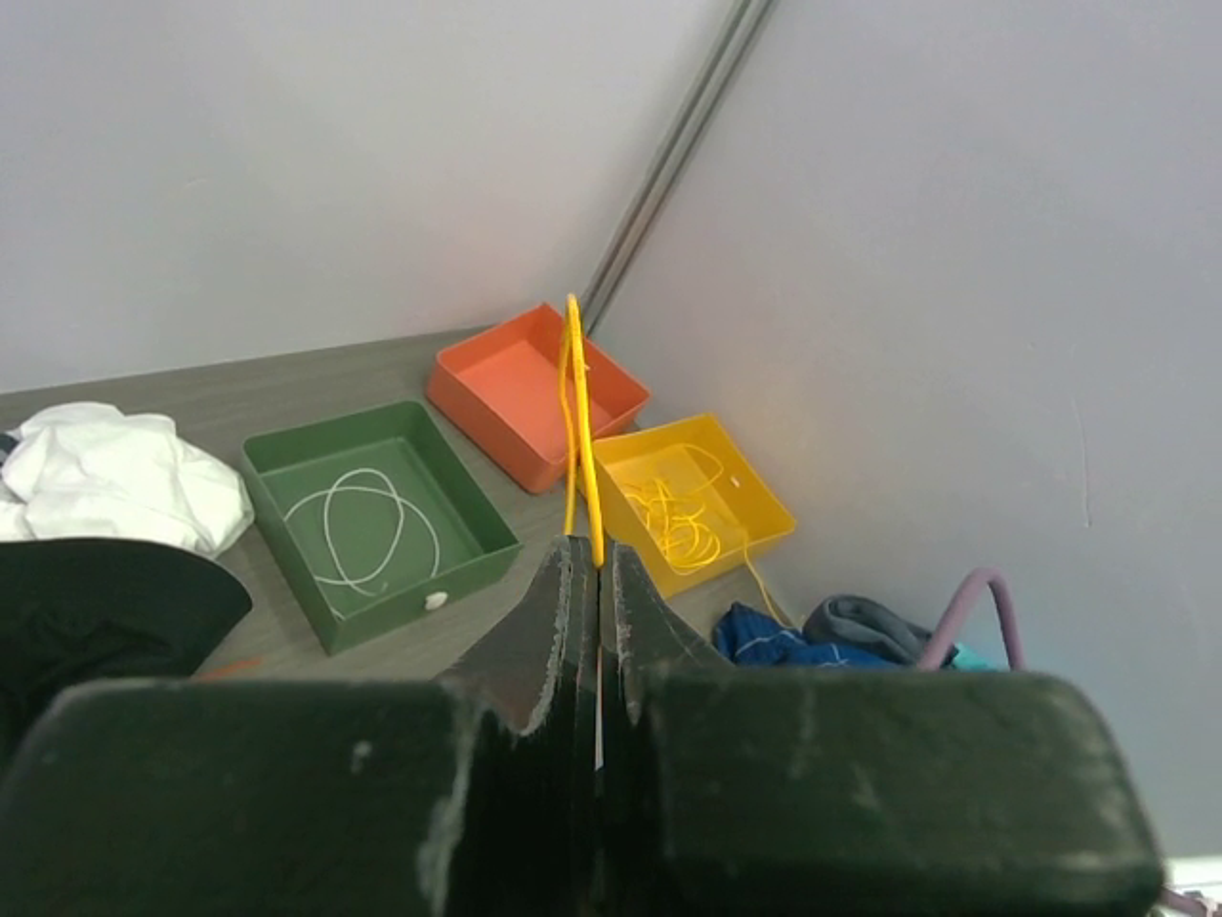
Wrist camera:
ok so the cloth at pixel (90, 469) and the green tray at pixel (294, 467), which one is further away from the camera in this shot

The green tray

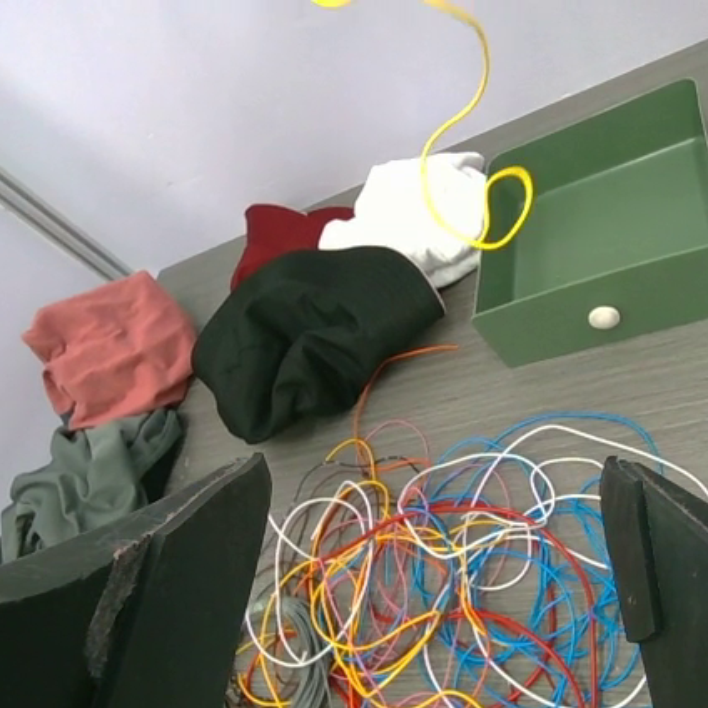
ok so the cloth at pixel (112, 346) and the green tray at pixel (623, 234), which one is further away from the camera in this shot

The cloth

